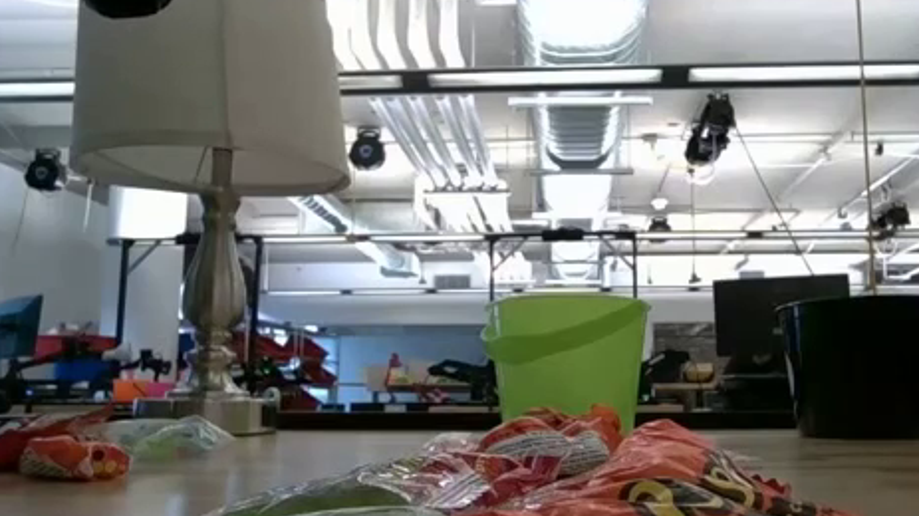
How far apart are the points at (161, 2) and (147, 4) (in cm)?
1.8
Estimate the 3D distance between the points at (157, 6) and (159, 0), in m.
0.005
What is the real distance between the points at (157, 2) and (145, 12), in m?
0.02
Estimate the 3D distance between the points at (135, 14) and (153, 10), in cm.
1.2
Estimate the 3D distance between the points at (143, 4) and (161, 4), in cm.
2.3
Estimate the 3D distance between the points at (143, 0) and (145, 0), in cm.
0.2
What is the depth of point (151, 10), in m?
0.41
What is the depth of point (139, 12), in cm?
40.3
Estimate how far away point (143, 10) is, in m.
0.40
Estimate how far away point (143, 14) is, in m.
0.40
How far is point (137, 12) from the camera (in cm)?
40.3
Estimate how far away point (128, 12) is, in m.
0.41
